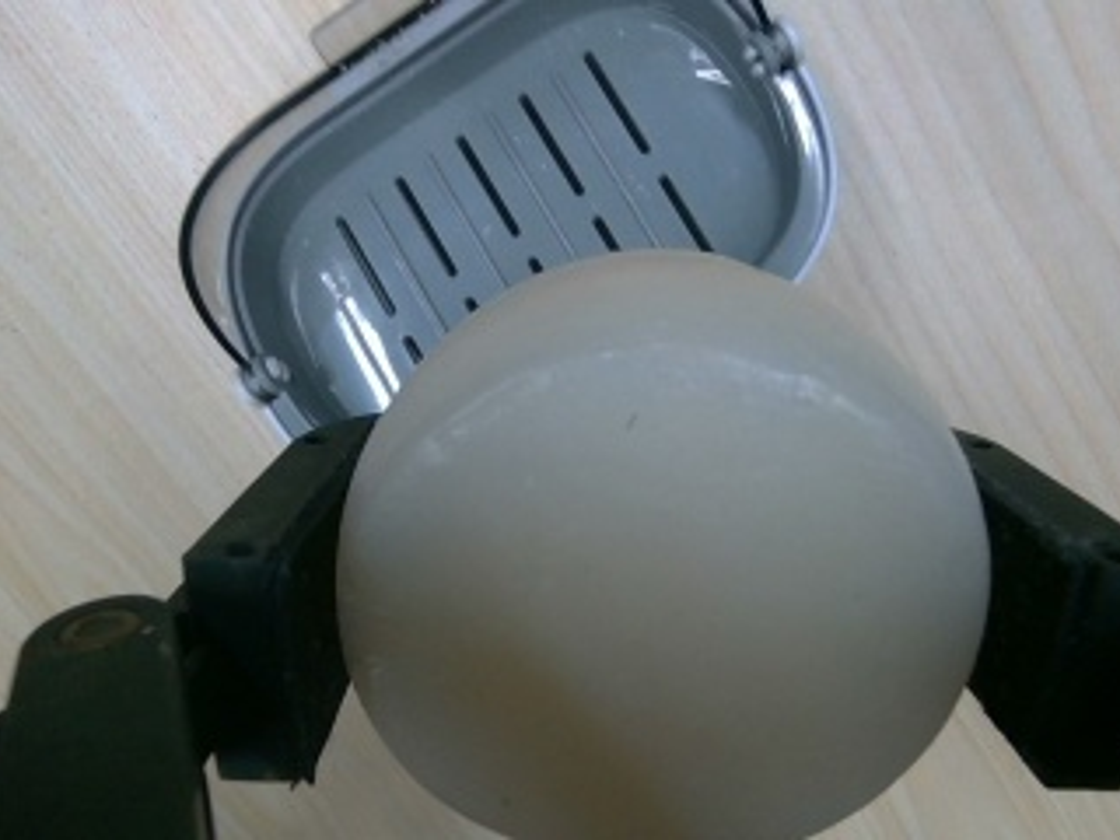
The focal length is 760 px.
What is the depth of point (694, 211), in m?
0.179
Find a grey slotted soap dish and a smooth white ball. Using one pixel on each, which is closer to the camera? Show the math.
Grey slotted soap dish: at (537, 131), depth: about 17.0 cm
Smooth white ball: at (666, 544), depth: about 6.9 cm
Comparison: 6.9 < 17.0
Answer: smooth white ball
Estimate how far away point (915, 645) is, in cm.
7.4
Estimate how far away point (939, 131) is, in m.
0.192
